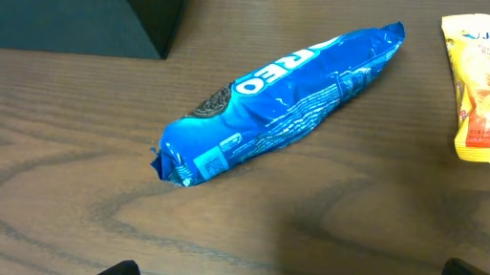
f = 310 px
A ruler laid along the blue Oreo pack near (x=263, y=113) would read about 17 centimeters.
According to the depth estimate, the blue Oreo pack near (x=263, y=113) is 19 centimeters from the camera.
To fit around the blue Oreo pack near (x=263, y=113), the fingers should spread 5 centimeters.
